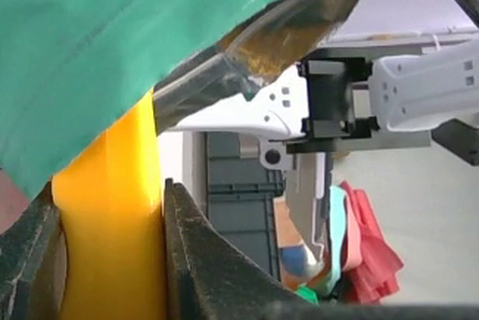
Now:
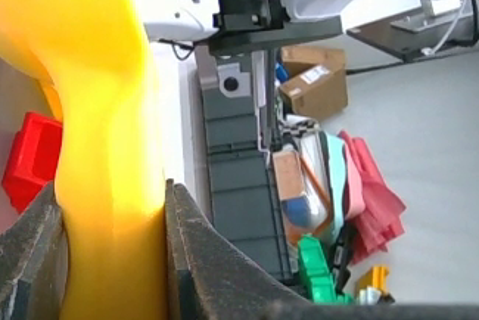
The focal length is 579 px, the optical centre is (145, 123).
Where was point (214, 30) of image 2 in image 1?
[300, 135]
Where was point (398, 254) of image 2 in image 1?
hidden
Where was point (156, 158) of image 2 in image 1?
moved
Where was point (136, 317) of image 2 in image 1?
moved
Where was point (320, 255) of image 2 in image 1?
hidden
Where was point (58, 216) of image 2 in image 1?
on the gripper
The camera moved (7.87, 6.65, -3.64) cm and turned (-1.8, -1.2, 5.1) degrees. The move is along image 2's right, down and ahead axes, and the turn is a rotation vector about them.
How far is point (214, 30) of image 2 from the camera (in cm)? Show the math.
Match in image 1: (300, 135)
Lens distortion: small
With the camera's turn undone = (300, 135) rotated by (1.8, 1.2, -5.1) degrees = (313, 102)
Parallax in x = 313 - 214 = 99 px
Pixels from centre = 313 - 145 = 168 px
Depth = (focal length * move right - pixels from centre * move ahead) / parallax = (579 * 7.87 - 168 * (-3.64)) / 99 = (4556.73 - (-611.52)) / 99 = 5168.25 / 99 = 52.2 cm
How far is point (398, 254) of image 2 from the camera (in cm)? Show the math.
Match in image 1: hidden, so can't triangulate
Depth: about 264.3 cm
